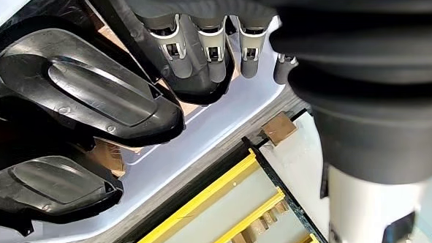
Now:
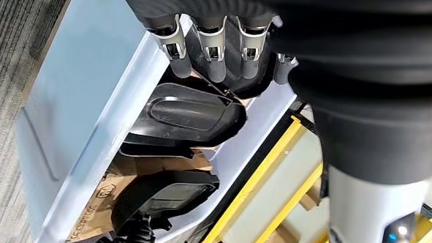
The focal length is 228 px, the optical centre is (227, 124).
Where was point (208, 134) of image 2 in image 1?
[130, 131]
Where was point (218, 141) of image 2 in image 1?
[140, 143]
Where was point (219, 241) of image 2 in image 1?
out of view
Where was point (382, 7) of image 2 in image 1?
on the gripper
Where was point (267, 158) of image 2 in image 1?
[213, 184]
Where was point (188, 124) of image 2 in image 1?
[104, 108]
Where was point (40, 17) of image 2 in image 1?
out of view
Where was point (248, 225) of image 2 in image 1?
out of view
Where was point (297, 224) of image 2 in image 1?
out of view
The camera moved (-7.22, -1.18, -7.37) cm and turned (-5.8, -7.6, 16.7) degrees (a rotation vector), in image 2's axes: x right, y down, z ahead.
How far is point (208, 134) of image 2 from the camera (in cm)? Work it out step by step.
Match in image 1: (130, 131)
Lens distortion: small
With the camera's turn undone = (130, 131) rotated by (5.8, 7.6, -16.7) degrees = (166, 130)
Parallax in x = 166 − 208 = -42 px
Pixels from centre = 166 − 227 = -61 px
Depth = (focal length × move right − pixels from centre × move ahead) ÷ parallax = (228 × (-7.22) − (-61) × (-7.37)) ÷ (-42) = (-1646.16 − 449.57) ÷ (-42) = -2095.73 ÷ (-42) = 49.9 cm
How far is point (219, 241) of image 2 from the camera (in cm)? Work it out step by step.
Match in image 1: out of view, so can't triangulate
Depth by eye ≈ 164.6 cm
